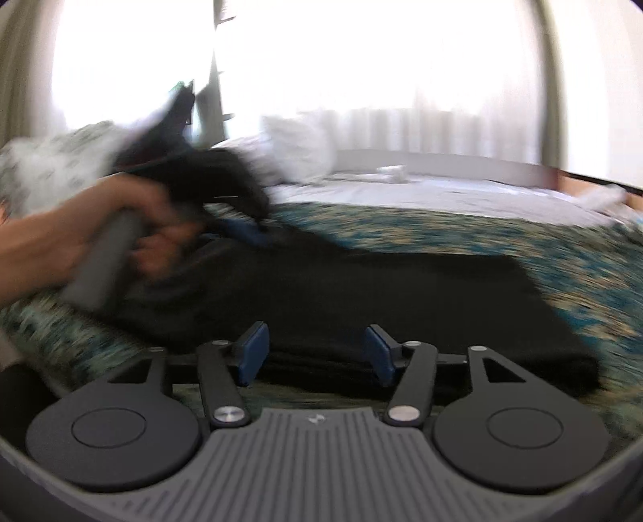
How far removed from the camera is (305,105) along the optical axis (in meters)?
1.715

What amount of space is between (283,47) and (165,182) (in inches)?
76.04

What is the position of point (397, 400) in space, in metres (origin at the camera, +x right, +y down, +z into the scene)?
(0.018, 0.033, 0.062)

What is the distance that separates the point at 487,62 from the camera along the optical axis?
1.325 meters

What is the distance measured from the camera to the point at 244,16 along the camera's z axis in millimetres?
1575

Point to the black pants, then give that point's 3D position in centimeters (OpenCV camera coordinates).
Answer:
(340, 297), at (1.9, 3.7, 27.6)

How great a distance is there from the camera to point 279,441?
4.9 cm

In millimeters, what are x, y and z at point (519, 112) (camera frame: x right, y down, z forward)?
(1222, -890, 1380)

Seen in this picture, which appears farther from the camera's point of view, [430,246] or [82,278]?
[430,246]

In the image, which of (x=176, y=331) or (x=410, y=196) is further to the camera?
(x=410, y=196)

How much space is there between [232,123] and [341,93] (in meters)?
0.761

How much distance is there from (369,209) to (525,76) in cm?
163.7

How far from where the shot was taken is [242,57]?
167.7cm

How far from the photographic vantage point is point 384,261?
0.349m

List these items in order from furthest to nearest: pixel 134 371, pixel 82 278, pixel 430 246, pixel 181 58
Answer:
pixel 181 58 → pixel 430 246 → pixel 82 278 → pixel 134 371

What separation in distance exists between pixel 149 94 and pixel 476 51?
2.011 metres

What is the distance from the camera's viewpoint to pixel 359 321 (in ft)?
0.734

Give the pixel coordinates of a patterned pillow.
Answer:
(68,157)

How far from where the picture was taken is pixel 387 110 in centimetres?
160.6
